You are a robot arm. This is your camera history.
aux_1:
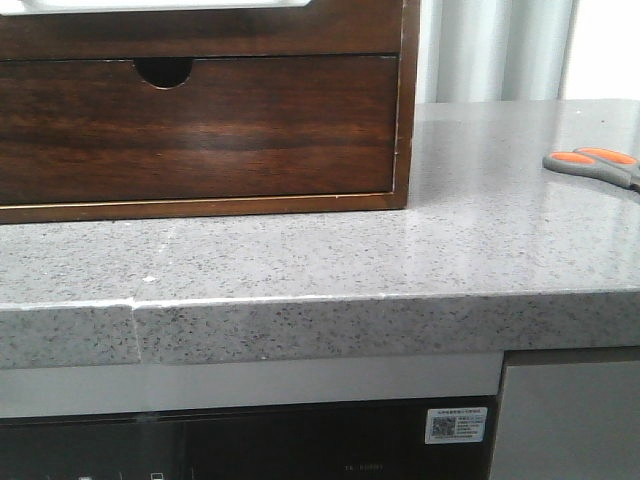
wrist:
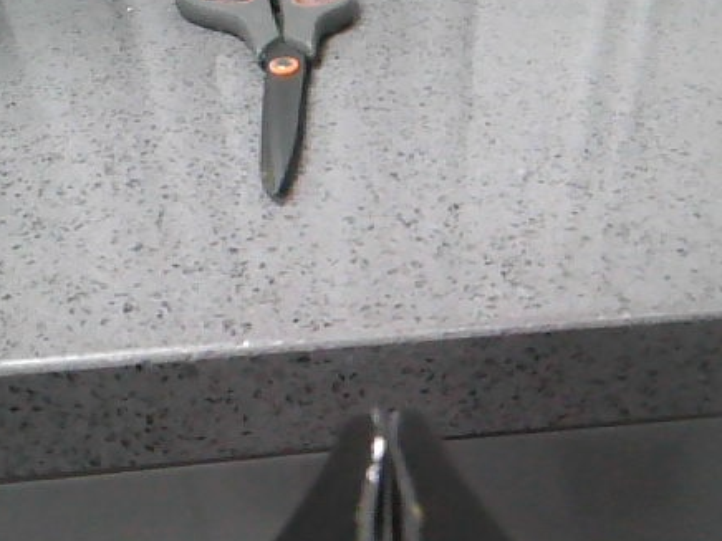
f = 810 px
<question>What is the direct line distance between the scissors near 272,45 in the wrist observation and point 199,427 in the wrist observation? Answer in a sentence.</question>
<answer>I get 17.4 centimetres.</answer>
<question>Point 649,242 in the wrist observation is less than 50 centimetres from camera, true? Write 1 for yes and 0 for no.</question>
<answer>1</answer>
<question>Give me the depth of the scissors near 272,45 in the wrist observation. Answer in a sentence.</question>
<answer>It's about 32.5 centimetres away.</answer>
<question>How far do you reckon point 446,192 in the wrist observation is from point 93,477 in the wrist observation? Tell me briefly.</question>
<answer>Just about 12.9 centimetres.</answer>
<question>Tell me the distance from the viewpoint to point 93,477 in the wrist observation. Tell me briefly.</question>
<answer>Looks like 21.5 centimetres.</answer>
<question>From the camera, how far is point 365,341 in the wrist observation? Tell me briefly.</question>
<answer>Roughly 20.1 centimetres from the viewpoint.</answer>
